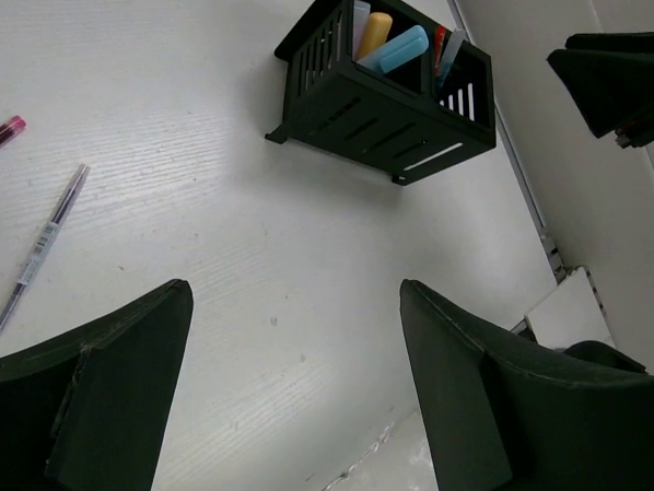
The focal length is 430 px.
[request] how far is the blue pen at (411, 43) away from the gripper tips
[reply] About 0.293 metres straight-line.
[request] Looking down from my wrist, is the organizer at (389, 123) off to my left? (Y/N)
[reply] N.
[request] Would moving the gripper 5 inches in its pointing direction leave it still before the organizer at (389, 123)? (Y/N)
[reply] Y.
